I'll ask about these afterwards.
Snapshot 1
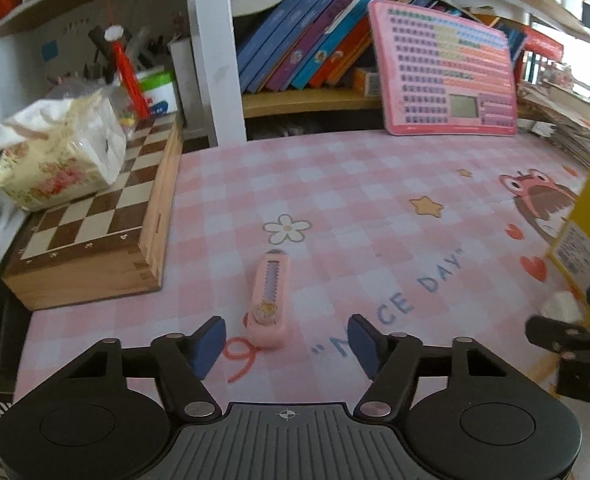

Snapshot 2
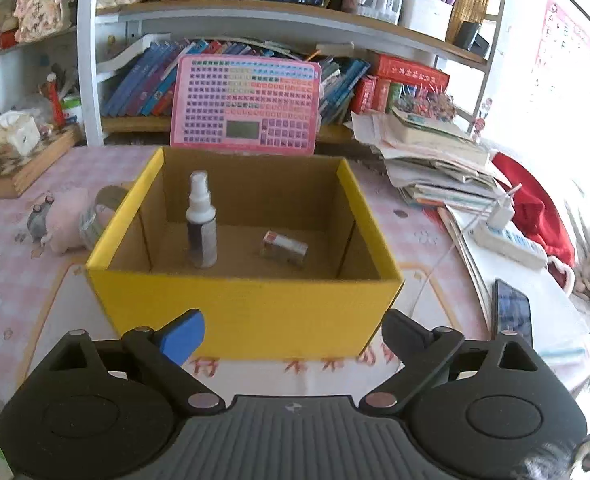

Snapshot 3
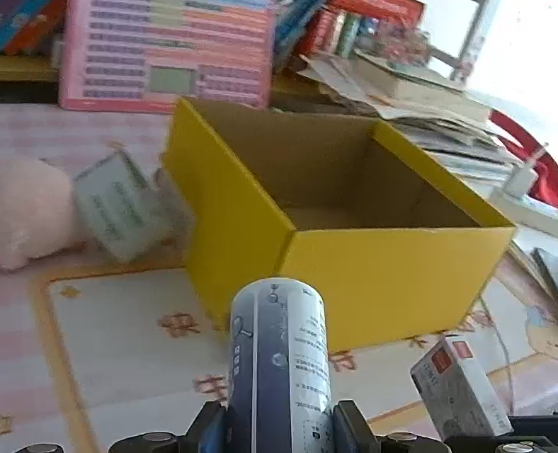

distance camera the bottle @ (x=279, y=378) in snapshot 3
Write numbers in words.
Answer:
One hundred thirty-seven millimetres
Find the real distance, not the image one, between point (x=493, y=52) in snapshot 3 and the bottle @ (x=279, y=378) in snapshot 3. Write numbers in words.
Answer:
One thousand five hundred thirteen millimetres
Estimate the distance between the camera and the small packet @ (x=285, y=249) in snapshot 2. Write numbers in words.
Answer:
Three hundred sixty-one millimetres
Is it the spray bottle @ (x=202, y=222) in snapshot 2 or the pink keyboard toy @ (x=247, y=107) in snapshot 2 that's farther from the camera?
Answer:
The pink keyboard toy
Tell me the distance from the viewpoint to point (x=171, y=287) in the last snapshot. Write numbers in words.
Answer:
Four hundred sixteen millimetres
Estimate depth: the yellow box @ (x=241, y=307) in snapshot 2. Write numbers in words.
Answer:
Two hundred sixteen millimetres
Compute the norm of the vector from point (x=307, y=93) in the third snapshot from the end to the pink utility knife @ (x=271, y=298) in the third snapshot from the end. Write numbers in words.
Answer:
Three hundred fifty-four millimetres
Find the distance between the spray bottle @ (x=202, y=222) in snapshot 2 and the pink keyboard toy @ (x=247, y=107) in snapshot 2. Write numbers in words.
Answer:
Three hundred ninety millimetres
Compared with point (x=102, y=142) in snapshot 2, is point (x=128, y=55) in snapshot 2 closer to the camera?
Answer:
Yes
